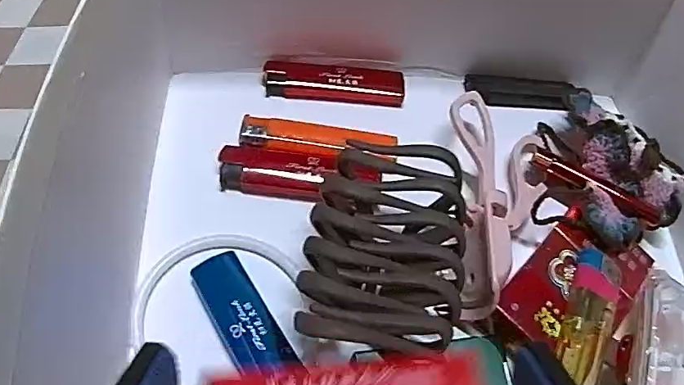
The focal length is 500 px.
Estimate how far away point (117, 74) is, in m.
0.18
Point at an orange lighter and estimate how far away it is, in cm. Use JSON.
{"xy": [317, 134], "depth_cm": 25.1}
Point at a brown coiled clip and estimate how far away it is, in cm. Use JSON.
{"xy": [386, 261], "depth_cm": 18.6}
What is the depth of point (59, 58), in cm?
12.7
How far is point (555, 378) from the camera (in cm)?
9.4
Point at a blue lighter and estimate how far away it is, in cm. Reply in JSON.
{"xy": [243, 319], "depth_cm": 19.9}
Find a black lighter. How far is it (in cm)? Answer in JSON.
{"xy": [517, 93], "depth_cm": 28.9}
